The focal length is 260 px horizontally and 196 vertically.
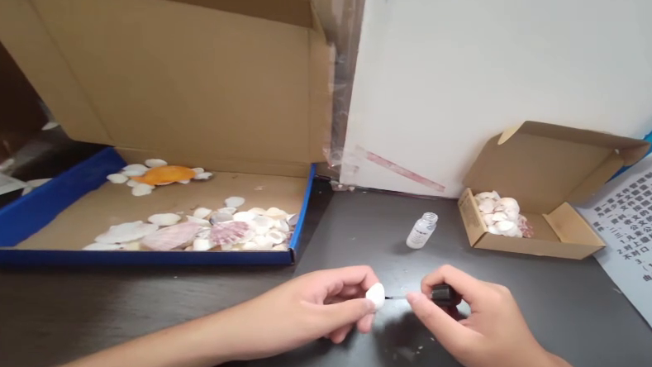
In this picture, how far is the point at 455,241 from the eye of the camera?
1.029 ft

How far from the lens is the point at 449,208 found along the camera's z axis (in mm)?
382

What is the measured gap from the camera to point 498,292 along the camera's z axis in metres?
0.15

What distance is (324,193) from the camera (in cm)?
41.2

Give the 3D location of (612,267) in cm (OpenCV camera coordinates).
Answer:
(38.2, 14.6, 25.5)

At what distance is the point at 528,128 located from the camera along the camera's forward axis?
10.59 inches

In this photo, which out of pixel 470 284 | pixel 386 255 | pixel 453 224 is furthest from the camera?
pixel 453 224

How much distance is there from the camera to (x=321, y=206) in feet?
1.24

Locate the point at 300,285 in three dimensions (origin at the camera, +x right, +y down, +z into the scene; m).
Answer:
(-0.019, 0.098, 0.188)

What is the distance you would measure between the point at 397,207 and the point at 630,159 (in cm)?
31.4

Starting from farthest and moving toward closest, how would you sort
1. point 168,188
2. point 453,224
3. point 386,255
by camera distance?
point 168,188, point 453,224, point 386,255

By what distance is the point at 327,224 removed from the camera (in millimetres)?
343

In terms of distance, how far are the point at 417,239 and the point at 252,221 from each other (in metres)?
0.19

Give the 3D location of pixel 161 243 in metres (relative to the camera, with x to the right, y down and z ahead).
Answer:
(-0.152, 0.077, 0.285)

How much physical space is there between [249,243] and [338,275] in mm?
112

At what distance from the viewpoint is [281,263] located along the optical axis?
285 mm

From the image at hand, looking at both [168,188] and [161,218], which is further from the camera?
[168,188]

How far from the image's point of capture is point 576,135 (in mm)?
258

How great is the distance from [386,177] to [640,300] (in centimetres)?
38.6

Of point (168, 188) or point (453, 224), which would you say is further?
point (168, 188)

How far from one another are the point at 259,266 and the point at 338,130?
234 millimetres

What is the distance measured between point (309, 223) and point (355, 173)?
117mm
